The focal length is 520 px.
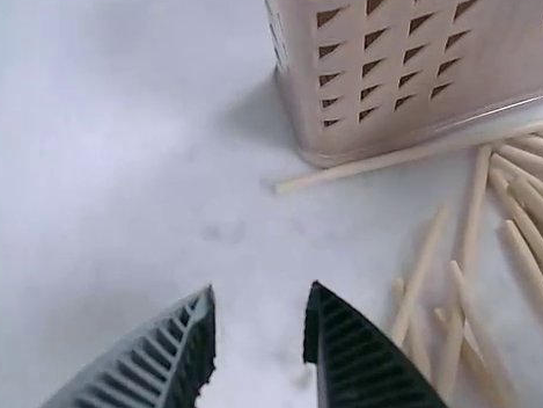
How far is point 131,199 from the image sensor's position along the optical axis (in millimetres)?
253

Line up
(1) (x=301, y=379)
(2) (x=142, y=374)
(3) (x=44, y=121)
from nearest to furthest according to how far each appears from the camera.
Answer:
(2) (x=142, y=374), (1) (x=301, y=379), (3) (x=44, y=121)

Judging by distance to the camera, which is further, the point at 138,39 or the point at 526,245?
the point at 138,39

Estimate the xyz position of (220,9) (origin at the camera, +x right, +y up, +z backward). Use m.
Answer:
(-0.029, 0.108, -0.293)

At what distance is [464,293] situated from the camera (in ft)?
0.693

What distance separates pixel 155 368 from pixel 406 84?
0.152 metres

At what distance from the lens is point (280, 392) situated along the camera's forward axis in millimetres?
210

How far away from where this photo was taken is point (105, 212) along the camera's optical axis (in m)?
0.252

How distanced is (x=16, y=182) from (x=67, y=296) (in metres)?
0.072

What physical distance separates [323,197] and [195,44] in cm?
11.6

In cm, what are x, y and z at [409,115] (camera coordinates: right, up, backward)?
(5.9, 3.8, -23.0)

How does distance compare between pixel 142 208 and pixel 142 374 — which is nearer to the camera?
pixel 142 374

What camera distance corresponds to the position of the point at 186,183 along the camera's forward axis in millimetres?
253

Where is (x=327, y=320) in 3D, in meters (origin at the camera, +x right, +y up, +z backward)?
(0.013, -0.027, -0.120)

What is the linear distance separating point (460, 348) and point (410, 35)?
118 millimetres

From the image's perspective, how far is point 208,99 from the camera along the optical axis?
27.1cm

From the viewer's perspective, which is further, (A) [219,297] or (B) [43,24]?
(B) [43,24]

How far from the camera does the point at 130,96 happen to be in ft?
0.913

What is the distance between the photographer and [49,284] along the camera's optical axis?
0.791ft

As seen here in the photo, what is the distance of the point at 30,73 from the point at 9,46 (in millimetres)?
28

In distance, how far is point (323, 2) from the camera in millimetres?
155

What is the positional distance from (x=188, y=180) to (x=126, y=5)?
0.411 ft

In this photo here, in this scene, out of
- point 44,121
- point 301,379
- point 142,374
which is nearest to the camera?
point 142,374
